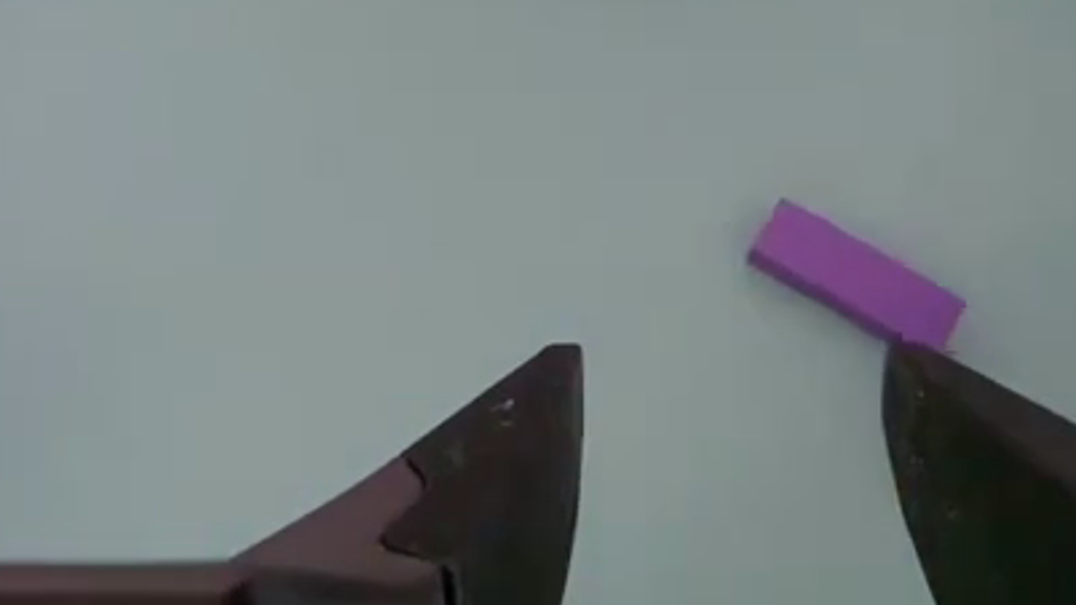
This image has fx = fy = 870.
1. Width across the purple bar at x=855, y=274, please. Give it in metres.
0.028m
